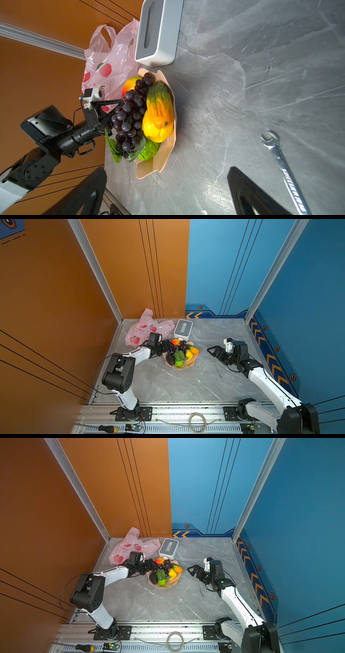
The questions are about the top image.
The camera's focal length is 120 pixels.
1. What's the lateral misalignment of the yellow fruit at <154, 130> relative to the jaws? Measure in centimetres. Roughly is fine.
left: 3 cm
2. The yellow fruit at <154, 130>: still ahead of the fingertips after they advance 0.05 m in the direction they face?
yes
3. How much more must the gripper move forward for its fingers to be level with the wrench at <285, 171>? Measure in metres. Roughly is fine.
~0.04 m
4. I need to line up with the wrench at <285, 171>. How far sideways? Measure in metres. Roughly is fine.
right: 0.15 m
